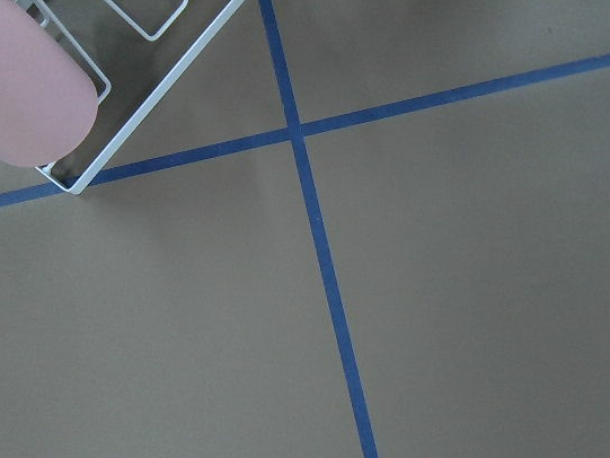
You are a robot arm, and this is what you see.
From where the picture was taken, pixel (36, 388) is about 38.2 cm away.
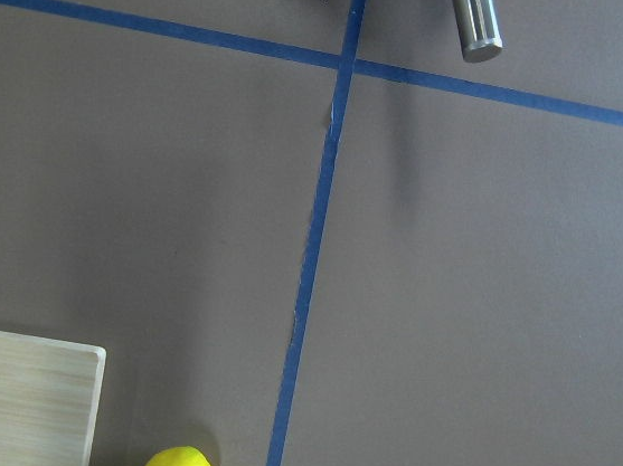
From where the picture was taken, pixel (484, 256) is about 38.2 cm away.
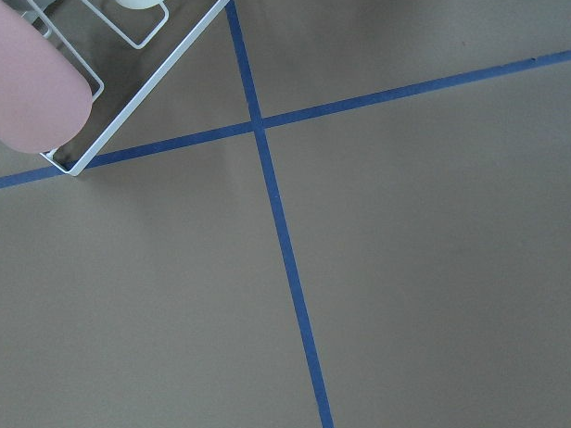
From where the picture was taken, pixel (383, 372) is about 37.8 cm away.
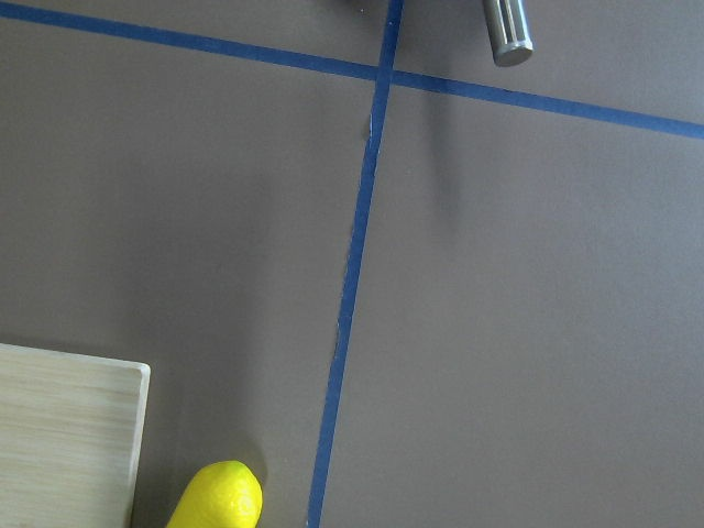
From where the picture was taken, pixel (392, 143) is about 36.4 cm away.
